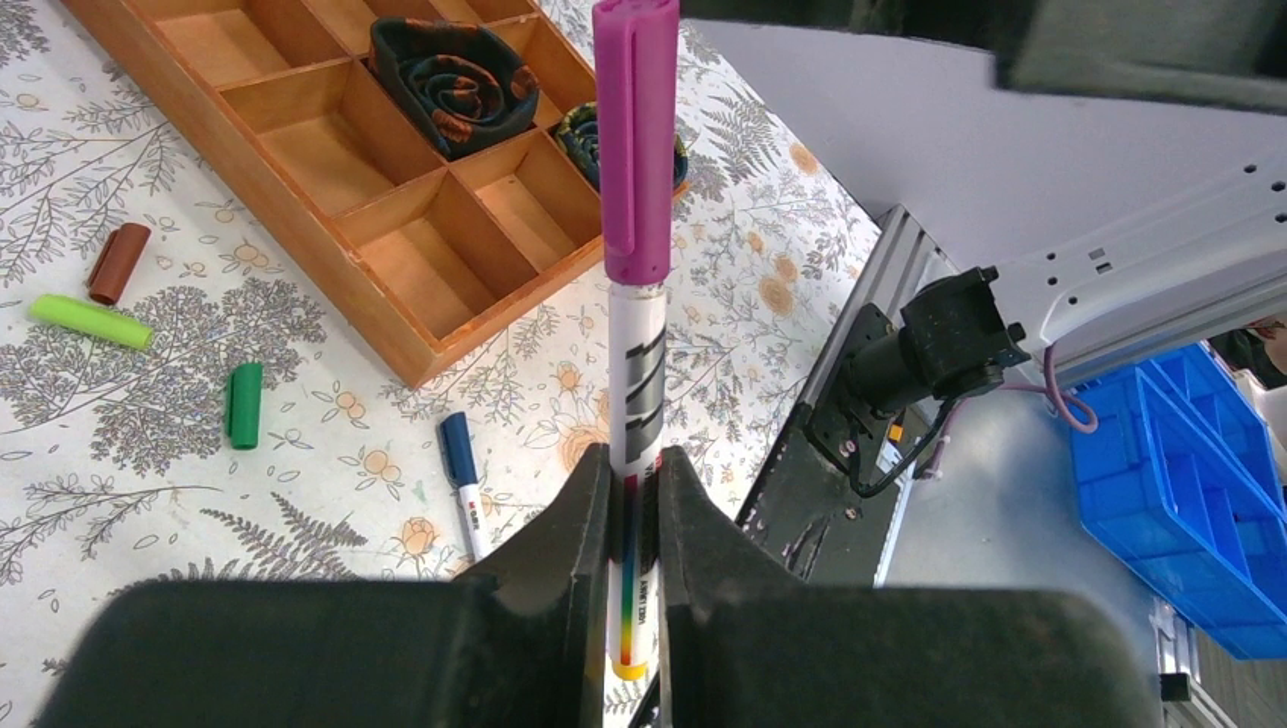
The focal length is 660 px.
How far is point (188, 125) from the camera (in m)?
0.34
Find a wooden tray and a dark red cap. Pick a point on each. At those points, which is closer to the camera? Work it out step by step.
Wooden tray: at (392, 348), depth ≈ 35.0 cm
Dark red cap: at (117, 263), depth ≈ 30.3 cm
Compare the depths: 30.3 < 35.0
Closer: dark red cap
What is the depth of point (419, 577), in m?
0.33
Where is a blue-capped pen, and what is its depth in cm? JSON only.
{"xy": [463, 469], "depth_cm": 35.3}
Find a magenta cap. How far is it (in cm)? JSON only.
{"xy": [638, 144], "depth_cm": 9.3}
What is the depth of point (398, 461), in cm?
34.6
